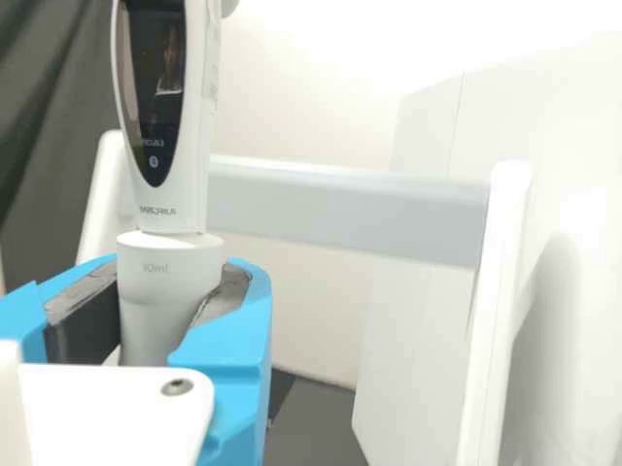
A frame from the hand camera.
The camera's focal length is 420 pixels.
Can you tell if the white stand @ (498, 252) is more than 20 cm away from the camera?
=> yep
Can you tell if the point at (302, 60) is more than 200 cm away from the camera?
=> nope
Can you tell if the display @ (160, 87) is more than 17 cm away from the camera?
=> nope
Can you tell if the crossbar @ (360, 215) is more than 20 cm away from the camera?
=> yep
